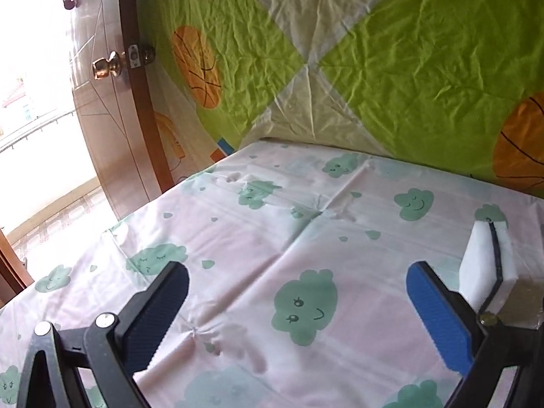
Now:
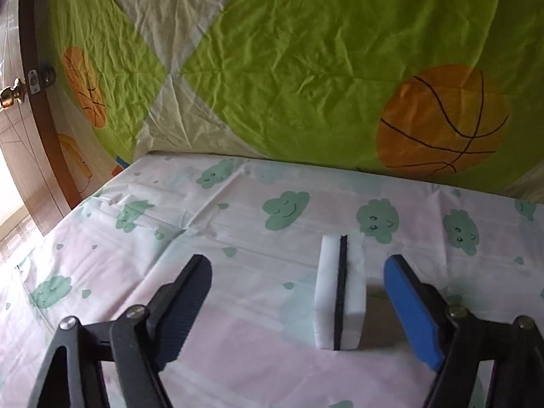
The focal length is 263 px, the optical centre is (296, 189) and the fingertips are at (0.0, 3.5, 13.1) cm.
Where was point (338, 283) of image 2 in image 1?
[495, 257]
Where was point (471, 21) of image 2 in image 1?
out of view
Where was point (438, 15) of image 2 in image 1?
out of view
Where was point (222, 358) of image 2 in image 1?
[374, 331]
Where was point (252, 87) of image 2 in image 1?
[393, 88]
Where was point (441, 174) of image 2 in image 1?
[538, 188]
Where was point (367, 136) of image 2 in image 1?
[487, 146]
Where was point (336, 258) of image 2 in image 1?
[490, 238]
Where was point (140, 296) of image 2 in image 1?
[281, 270]
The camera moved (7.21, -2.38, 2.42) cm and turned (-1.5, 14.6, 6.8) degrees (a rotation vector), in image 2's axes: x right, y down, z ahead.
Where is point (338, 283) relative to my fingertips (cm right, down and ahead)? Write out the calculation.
Same point in image 1: (495, 257)
Lens distortion: too large to triangulate
Depth: about 13.4 cm
Right of the camera: about 2.2 cm
Down from the camera: about 5.1 cm
Offset = (right, down, depth) - fingertips = (2.2, 5.1, 13.4) - (0.0, 3.5, 13.1) = (2.2, 1.6, 0.3) cm
Is that point where the fingertips would close? maybe
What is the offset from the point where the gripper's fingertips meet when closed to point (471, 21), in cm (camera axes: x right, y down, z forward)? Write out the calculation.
Same point in image 1: out of view, so can't triangulate
Depth: about 15.9 cm
Right of the camera: about 15.6 cm
Down from the camera: about -14.9 cm
Offset = (right, down, depth) - fingertips = (15.6, -14.9, 15.9) - (0.0, 3.5, 13.1) = (15.6, -18.4, 2.8) cm
Is that point where the fingertips would close? no
